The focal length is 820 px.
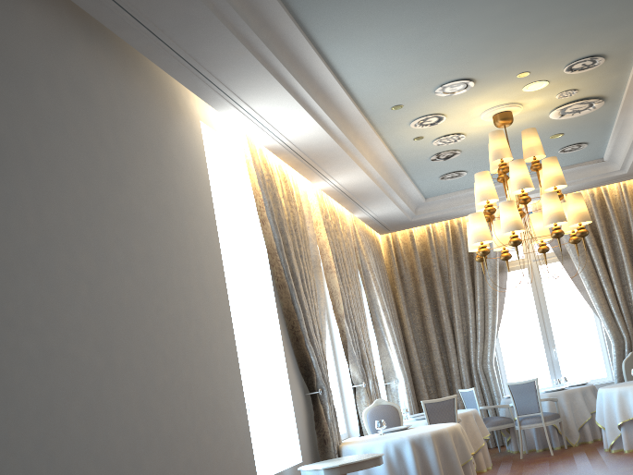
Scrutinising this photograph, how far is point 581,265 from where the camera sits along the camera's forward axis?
13.9m

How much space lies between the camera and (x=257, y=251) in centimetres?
875

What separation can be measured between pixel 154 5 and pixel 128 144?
1077 millimetres

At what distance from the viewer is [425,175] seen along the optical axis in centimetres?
1221

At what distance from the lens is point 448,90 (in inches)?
343

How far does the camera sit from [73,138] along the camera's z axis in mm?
5259

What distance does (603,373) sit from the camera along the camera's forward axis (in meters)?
20.0

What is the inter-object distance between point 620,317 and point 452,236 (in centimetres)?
319

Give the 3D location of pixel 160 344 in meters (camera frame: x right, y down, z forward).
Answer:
(-1.10, 0.76, 5.78)

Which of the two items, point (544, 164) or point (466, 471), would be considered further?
point (544, 164)

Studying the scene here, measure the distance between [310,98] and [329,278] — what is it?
12.2 ft

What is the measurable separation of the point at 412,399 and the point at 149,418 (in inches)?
346

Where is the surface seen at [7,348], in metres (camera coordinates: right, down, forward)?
(-1.55, 0.56, 4.11)

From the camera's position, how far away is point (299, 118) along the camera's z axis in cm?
804

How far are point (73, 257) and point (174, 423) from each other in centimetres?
149

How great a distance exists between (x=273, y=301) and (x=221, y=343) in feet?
5.85

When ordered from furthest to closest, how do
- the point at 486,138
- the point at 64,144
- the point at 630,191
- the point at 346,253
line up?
the point at 630,191 > the point at 346,253 > the point at 486,138 > the point at 64,144

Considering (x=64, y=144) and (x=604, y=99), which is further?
(x=604, y=99)

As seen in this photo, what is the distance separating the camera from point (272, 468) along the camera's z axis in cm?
819

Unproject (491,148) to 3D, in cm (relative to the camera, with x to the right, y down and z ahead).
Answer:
(201, -102, 947)

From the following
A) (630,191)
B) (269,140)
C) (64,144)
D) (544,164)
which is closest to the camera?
(64,144)

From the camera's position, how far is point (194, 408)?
6.09 metres

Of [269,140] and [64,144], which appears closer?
[64,144]
